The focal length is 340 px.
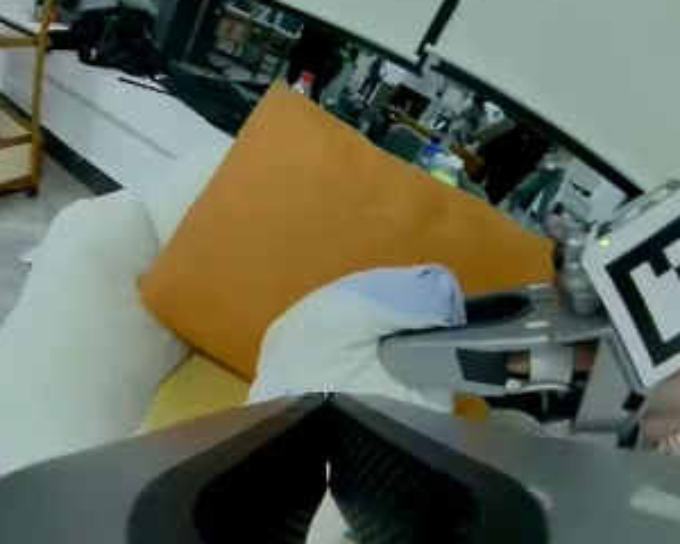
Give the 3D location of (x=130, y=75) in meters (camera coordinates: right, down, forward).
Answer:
(-0.664, -0.603, 0.872)

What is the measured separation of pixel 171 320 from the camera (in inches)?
17.79

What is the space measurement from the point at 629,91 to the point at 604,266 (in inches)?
34.84

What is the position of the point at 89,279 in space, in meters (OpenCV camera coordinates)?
(-0.344, 0.017, 0.412)

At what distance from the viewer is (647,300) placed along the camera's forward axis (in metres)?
0.11

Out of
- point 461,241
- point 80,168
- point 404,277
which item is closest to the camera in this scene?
point 404,277

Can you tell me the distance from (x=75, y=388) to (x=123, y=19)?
121.4 centimetres

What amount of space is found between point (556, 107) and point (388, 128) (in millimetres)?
724

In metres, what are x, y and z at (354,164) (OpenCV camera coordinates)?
(0.019, -0.142, 0.434)

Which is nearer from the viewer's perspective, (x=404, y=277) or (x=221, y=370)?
(x=404, y=277)

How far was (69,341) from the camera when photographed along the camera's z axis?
0.37 meters

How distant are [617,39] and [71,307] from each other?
1196 mm

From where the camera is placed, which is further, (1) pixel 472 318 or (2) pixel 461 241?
(2) pixel 461 241

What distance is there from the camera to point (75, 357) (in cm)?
36.9

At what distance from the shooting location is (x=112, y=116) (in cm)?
83.0

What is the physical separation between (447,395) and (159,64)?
4.163ft

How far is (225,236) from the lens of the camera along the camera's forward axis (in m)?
0.44

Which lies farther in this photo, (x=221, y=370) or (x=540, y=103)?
(x=540, y=103)

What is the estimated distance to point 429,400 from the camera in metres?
0.20

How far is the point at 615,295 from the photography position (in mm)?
118

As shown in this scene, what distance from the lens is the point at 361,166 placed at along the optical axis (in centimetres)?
43.3

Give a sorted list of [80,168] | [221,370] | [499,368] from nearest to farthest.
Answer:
[499,368] → [221,370] → [80,168]

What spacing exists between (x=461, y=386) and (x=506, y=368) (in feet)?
0.09
